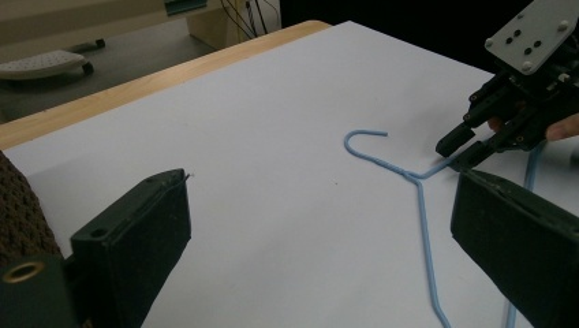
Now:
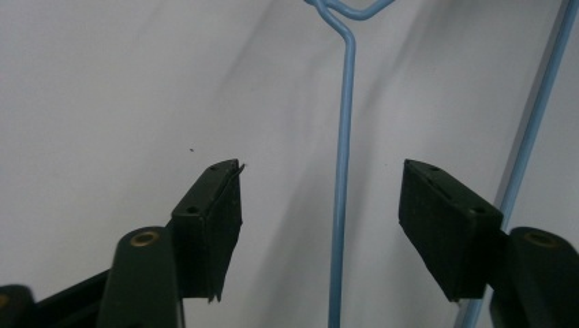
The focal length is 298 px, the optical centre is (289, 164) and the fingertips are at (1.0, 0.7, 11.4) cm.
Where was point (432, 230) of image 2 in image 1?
[461, 225]
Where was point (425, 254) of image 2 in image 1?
[454, 233]
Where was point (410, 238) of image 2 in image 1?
[452, 231]
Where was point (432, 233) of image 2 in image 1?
[461, 227]
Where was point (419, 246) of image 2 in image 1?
[454, 234]
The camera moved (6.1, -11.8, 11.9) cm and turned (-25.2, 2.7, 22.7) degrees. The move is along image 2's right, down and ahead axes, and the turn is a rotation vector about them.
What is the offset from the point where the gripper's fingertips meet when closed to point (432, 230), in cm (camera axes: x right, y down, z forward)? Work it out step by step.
Match in image 1: (461, 225)
Lens distortion: small
Corrected for the turn = (461, 225) rotated by (25.2, -2.7, -22.7) degrees = (436, 23)
Shift in y = 23 − 230 = -207 px
Pixels from centre = 23 − 164 = -141 px
Depth = (focal length × move down − pixels from centre × move ahead) ÷ shift = (298 × (-11.8) − (-141) × 11.9) ÷ (-207) = (-3516.4 − (-1677.9)) ÷ (-207) = -1838.5 ÷ (-207) = 8.9 cm
Right of the camera = (x − centre x) × depth ÷ focal length = (432 − 289) × 8.9 ÷ 298 = 4.3 cm
Down from the camera = (y − centre y) × depth ÷ focal length = (230 − 164) × 8.9 ÷ 298 = 2.0 cm
From the fingertips = (right, down, depth) − fingertips = (4.3, 2.0, 8.9) − (1.0, 0.7, 11.4) = (3.3, 1.3, -2.5) cm
Would closing now pinch that exact spot? maybe
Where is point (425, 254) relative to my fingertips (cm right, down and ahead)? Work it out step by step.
Match in image 1: (454, 233)
Lens distortion: small
Corrected for the turn = (454, 233) rotated by (25.2, -2.7, -22.7) degrees = (431, 35)
Shift in y = 35 − 254 = -219 px
Pixels from centre = 35 − 164 = -129 px
Depth = (focal length × move down − pixels from centre × move ahead) ÷ shift = (298 × (-11.8) − (-129) × 11.9) ÷ (-219) = (-3516.4 − (-1535.1)) ÷ (-219) = -1981.3 ÷ (-219) = 9.0 cm
Right of the camera = (x − centre x) × depth ÷ focal length = (425 − 289) × 9.0 ÷ 298 = 4.1 cm
Down from the camera = (y − centre y) × depth ÷ focal length = (254 − 164) × 9.0 ÷ 298 = 2.7 cm
From the fingertips = (right, down, depth) − fingertips = (4.1, 2.7, 9.0) − (1.0, 0.7, 11.4) = (3.1, 2.0, -2.4) cm
Would closing now pinch that exact spot? maybe
